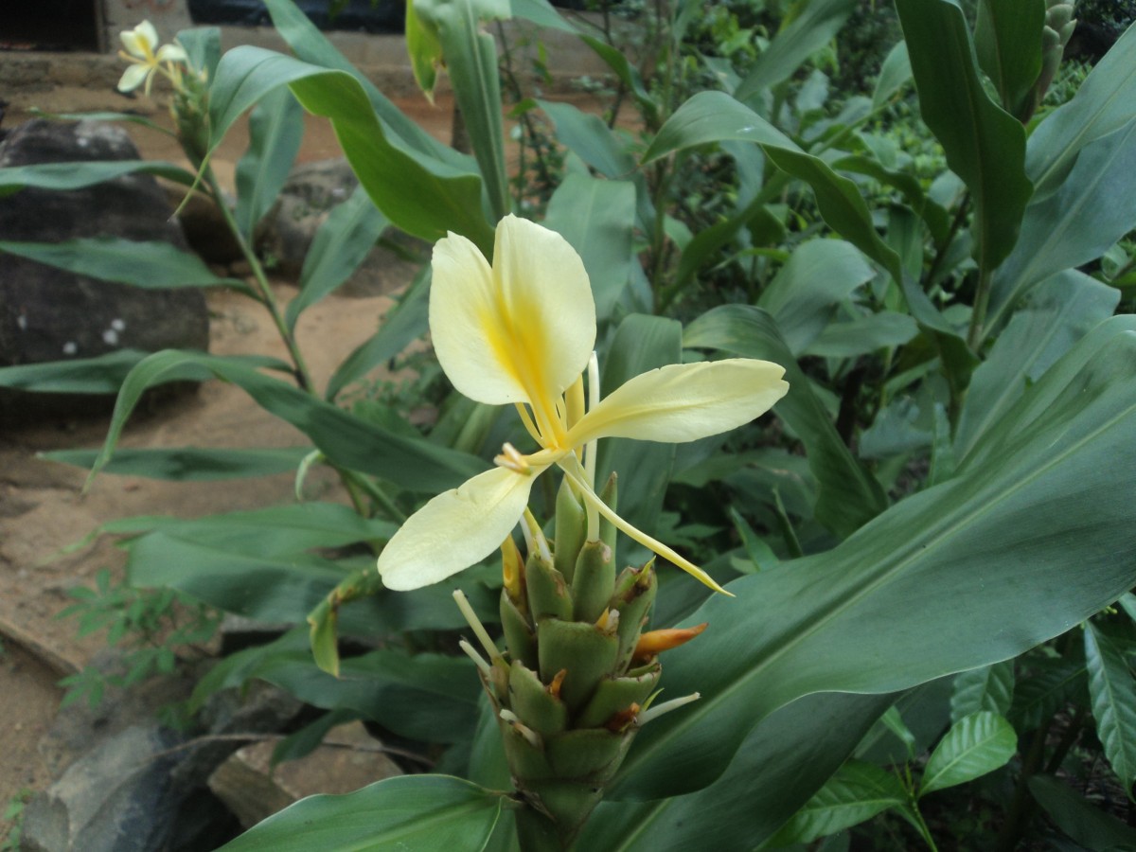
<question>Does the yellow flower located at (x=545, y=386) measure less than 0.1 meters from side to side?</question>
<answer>yep</answer>
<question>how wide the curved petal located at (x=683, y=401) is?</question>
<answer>0.019 meters</answer>
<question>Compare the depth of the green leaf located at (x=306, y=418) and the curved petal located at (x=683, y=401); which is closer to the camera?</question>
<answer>the curved petal</answer>
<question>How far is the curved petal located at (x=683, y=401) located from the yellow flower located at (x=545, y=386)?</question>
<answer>0.035 meters</answer>
